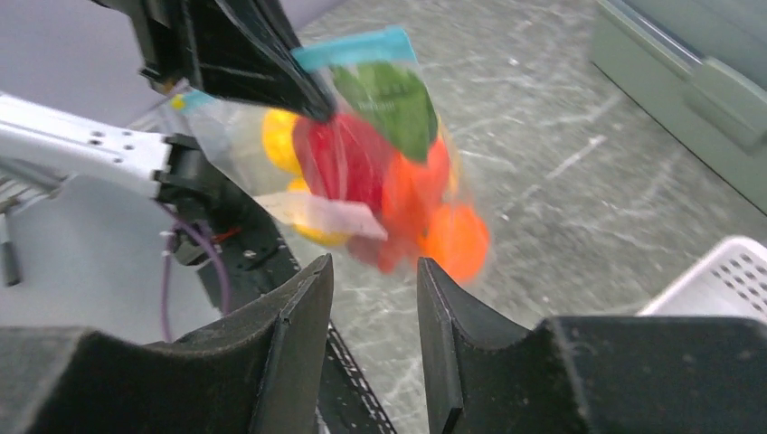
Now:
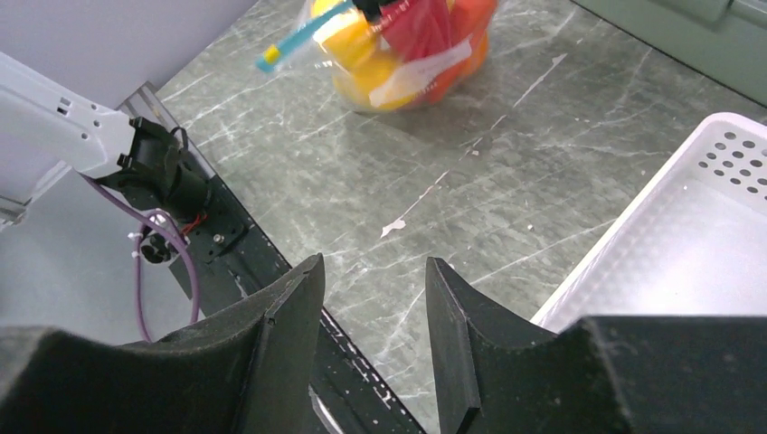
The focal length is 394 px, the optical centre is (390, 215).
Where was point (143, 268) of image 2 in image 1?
[171, 268]
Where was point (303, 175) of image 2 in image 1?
hidden
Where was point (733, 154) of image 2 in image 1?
[745, 273]
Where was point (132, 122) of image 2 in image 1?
moved
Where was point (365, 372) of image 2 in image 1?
[373, 409]
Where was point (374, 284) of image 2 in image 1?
[392, 326]
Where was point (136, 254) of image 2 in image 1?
[166, 253]
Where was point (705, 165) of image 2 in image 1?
[718, 276]
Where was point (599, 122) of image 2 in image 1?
[625, 210]
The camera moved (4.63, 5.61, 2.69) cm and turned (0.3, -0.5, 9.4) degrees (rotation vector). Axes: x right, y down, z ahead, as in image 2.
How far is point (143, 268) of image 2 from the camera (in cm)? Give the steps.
Same point in image 1: (171, 268)
Lens distortion: small
Without the rotation = (171, 268) rotated by (-0.3, 0.5, -9.4) degrees = (187, 304)
Parallax in x = 187 - 143 = 44 px
Pixels from centre = 187 - 390 = -203 px
Depth = (focal length × move right - pixels from centre × move ahead) / parallax = (394 × 4.63 - (-203) × 2.69) / 44 = (1824.22 - (-546.07)) / 44 = 2370.29 / 44 = 53.9 cm
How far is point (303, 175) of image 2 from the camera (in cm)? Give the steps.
Same point in image 1: hidden, so can't triangulate
Estimated depth ≈ 52.6 cm
